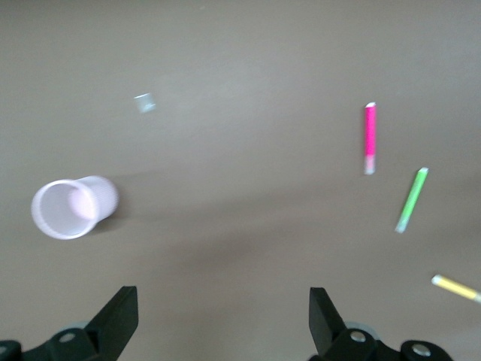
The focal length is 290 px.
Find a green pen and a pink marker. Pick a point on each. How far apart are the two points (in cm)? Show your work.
Green pen: at (422, 174), depth ~ 56.6 cm
Pink marker: at (370, 161), depth ~ 55.7 cm
Difference in the image plane ~ 11.0 cm
Depth difference = 56.6 - 55.7 = 0.9 cm
Distance = sqrt(difference in the image plane**2 + depth difference**2) = sqrt(11.0**2 + 0.9**2) = 11.0 cm
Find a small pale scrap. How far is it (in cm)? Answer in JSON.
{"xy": [146, 104], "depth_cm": 51.3}
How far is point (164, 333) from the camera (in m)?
0.58
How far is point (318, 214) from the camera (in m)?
0.57
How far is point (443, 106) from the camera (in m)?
0.56
